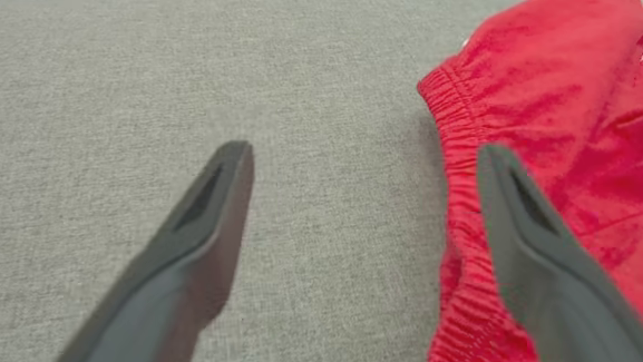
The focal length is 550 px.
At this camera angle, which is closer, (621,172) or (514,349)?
(514,349)

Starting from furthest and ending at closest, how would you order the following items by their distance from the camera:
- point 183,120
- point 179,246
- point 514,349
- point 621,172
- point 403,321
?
point 183,120 > point 621,172 > point 403,321 > point 514,349 > point 179,246

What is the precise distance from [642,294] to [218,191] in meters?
0.140

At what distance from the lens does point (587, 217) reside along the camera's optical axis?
0.693 feet

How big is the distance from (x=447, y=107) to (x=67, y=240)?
0.157 m

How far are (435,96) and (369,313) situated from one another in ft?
0.303

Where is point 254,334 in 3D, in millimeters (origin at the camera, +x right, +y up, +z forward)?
(-22, -51, 189)

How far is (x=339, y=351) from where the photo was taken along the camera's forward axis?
186 mm

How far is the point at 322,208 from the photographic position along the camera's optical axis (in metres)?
0.225

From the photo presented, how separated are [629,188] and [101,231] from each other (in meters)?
0.210

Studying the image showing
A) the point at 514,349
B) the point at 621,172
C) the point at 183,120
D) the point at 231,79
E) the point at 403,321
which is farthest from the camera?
the point at 231,79

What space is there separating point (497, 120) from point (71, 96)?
209mm

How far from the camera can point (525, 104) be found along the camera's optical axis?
204 mm

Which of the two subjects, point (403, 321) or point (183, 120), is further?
point (183, 120)

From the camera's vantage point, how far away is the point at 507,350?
0.158 metres

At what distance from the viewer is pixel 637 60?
245 mm

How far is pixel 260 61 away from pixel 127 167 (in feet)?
0.327

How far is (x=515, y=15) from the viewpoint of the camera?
9.42 inches

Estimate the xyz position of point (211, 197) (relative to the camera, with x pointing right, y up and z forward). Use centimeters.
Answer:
(-1.8, -0.3, 9.1)

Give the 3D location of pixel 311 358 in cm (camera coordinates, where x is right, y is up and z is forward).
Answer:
(-0.3, -5.8, 18.4)

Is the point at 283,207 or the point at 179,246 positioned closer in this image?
the point at 179,246

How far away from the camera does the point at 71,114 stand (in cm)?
26.8

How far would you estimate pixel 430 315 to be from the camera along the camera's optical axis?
194 mm
